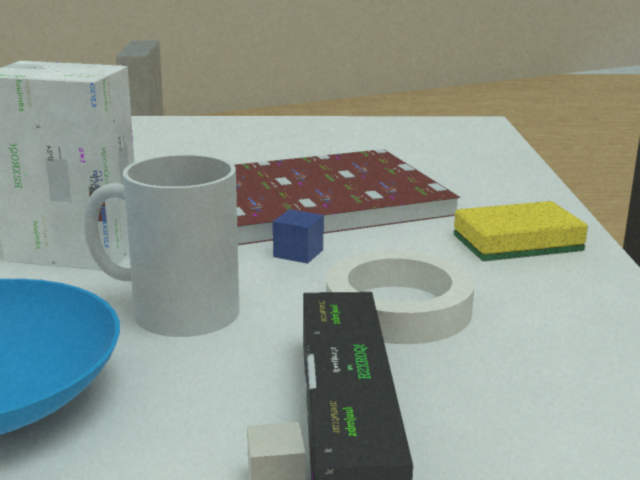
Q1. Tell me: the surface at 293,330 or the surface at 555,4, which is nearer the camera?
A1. The surface at 293,330

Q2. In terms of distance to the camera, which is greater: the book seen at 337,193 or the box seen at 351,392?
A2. The book

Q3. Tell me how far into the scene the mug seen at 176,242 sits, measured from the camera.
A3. 579 mm

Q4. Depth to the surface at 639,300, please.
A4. 665 mm

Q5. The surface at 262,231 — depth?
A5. 763 mm

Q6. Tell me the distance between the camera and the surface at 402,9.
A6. 4530 mm

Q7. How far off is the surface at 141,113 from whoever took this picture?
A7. 2835 mm

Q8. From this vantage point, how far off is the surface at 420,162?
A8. 987 mm

